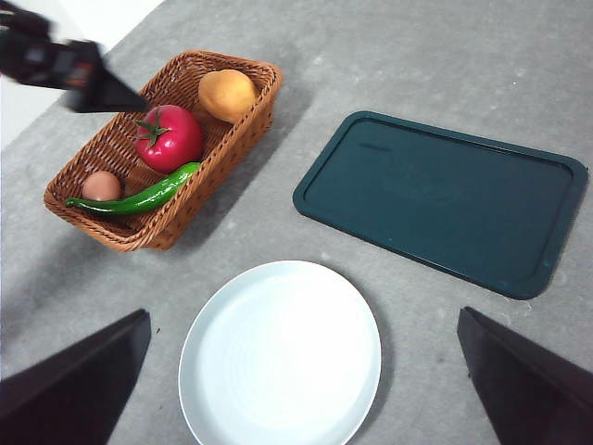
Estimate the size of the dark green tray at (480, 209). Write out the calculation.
Actual size ≈ 26.7 cm
Endpoints: (327, 144), (566, 237)
Size in pixels = √((566 - 327)² + (237 - 144)²) = 256 px
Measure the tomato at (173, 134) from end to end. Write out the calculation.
Actual size ≈ 8.0 cm
Endpoints: (137, 150), (198, 124)
Size in pixels = √((198 - 137)² + (150 - 124)²) = 66 px
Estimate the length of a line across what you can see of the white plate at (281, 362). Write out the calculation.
Actual size ≈ 18.2 cm
Endpoints: (182, 353), (380, 353)
Size in pixels = 380 - 182 = 198 px
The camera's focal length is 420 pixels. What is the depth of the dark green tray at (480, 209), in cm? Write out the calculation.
Distance = focal length · actual size / size in pixels = 420 · 26.7 / 256 = 43.8 cm
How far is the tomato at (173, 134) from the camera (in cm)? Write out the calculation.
Distance = focal length · actual size / size in pixels = 420 · 8.0 / 66 = 50.9 cm
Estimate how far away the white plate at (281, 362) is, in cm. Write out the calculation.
Distance = focal length · actual size / size in pixels = 420 · 18.2 / 198 = 38.6 cm
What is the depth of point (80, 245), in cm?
52.8
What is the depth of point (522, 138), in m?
0.453
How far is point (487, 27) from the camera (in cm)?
56.4
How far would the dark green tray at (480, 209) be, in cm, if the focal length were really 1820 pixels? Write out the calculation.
Distance = focal length · actual size / size in pixels = 1820 · 26.7 / 256 = 189.8 cm
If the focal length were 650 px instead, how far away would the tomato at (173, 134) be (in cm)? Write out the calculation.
Distance = focal length · actual size / size in pixels = 650 · 8.0 / 66 = 78.8 cm
